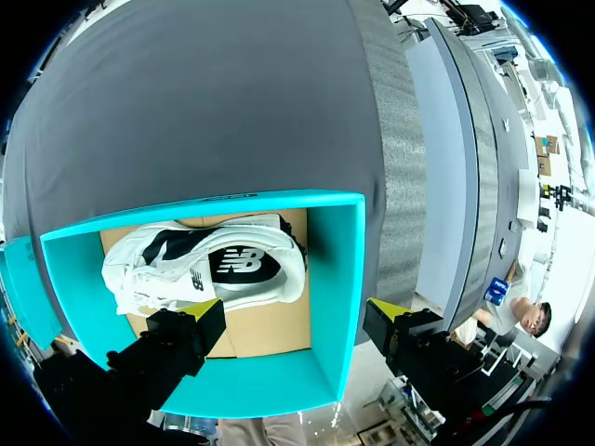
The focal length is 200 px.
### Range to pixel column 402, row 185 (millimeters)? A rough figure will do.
Close to 314 mm.

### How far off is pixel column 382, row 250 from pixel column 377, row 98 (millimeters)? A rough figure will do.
It's about 279 mm.

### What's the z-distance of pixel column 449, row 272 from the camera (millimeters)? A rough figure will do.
548 mm from the camera.

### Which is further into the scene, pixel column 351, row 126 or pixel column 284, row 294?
Pixel column 351, row 126.

